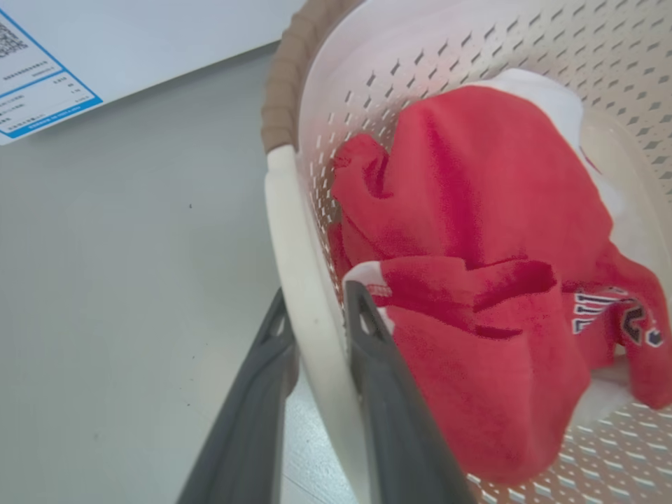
* **far object pixel (190,280) vs pixel (373,208):** pixel (190,280)
* **camera range to pixel (136,331):** 21.9 cm
* **range delta pixel (96,175) minus pixel (553,235):** 7.5 cm
* **pixel (59,146) z distance from camera:** 21.7 cm
* **pixel (96,175) to pixel (26,215) straight line:** 5.5 cm
* **depth of pixel (26,215):** 21.5 cm
* **3D dist pixel (59,146) to pixel (553,235):** 29.6 cm
* **distance pixel (373,208) to pixel (136,331):** 18.1 cm
